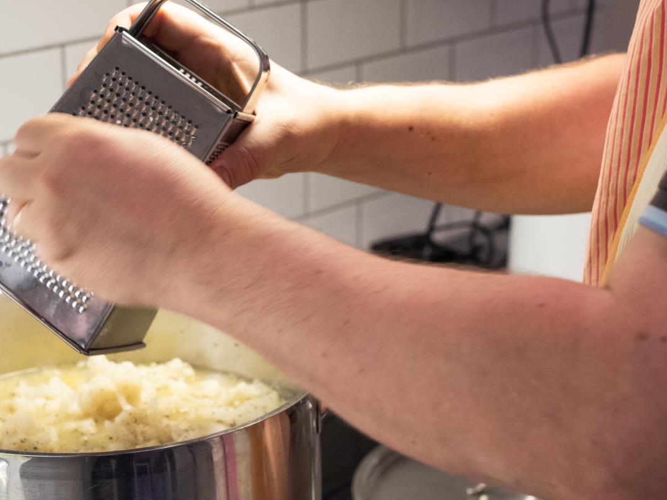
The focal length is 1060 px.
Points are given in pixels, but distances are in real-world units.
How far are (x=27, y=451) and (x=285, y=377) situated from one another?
31 cm

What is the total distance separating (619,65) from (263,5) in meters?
0.47

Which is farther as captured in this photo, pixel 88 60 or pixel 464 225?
pixel 464 225

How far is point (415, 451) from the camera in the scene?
50cm

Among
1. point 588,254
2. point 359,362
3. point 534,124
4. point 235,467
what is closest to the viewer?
point 359,362

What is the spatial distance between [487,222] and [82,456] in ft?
3.56

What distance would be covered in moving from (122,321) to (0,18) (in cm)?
50

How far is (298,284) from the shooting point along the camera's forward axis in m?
0.49

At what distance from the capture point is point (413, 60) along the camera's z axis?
141cm

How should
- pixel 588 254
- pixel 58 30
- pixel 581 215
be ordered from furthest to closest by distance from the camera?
pixel 581 215
pixel 58 30
pixel 588 254

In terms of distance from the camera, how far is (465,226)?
153cm

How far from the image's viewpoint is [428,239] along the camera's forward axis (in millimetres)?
1456

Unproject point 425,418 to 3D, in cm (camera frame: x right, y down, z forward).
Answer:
(4, 8, 48)

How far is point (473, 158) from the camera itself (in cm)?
90

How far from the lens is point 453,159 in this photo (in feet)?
2.93

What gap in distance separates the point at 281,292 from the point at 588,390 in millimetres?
144

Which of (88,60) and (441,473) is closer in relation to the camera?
(88,60)

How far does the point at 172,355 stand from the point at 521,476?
48 centimetres

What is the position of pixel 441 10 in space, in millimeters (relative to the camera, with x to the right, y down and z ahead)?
(142, -317, 1427)

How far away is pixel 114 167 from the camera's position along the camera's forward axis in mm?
528

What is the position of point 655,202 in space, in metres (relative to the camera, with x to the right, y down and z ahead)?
(0.13, -0.02, 0.45)

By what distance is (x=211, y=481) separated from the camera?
586mm

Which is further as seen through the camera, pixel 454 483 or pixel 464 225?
pixel 464 225
